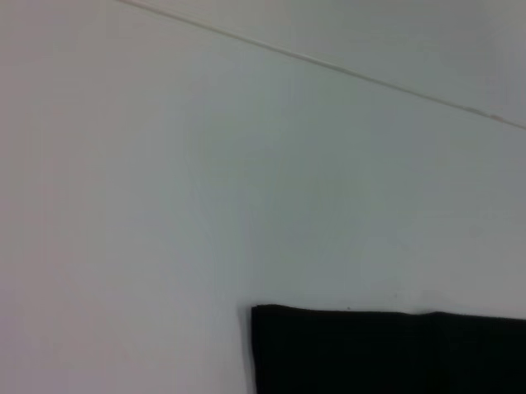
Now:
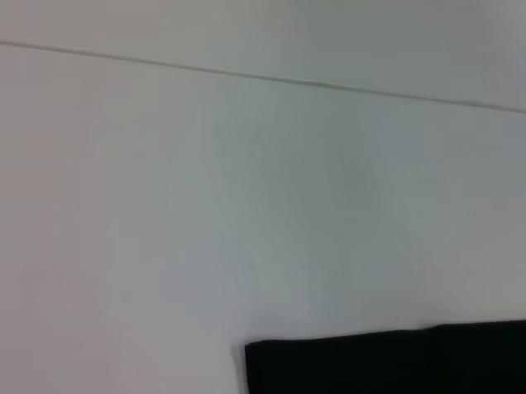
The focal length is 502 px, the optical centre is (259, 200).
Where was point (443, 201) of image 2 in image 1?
[444, 199]
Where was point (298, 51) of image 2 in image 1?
[317, 37]
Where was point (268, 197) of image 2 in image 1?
[281, 170]
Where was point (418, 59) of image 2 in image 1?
[429, 62]
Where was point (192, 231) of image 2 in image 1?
[206, 192]
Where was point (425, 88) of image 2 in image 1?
[433, 91]
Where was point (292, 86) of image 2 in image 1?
[310, 69]
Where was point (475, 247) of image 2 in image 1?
[471, 245]
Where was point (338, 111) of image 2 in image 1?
[352, 100]
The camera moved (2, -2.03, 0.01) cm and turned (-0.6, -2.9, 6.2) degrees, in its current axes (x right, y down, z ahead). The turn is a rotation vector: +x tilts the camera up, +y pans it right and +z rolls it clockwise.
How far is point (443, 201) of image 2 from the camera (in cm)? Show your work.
Match in image 1: (444, 199)
Lens distortion: small
Without the rotation = (444, 199) rotated by (0.6, 2.9, -6.2) degrees = (472, 172)
Disparity in x = 472 - 443 = 29 px
Pixels from centre = 472 - 259 = 213 px
Depth = (focal length * move right - pixels from centre * move ahead) / disparity = (502 * 2 - 213 * 0.01) / 29 = (1004 - 2.13) / 29 = 1001.87 / 29 = 34.5 cm
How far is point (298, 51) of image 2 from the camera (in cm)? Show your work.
Match in image 1: (317, 37)
Lens distortion: small
Without the rotation = (317, 37) rotated by (0.6, 2.9, -6.2) degrees = (325, 23)
Disparity in y = 23 - 51 = -28 px
Pixels from centre = 23 - 200 = -177 px
Depth = (focal length * move down - pixels from centre * move ahead) / disparity = (502 * (-2.03) - (-177) * 0.01) / (-28) = (-1019.06 - (-1.77)) / (-28) = -1017.29 / (-28) = 36.3 cm
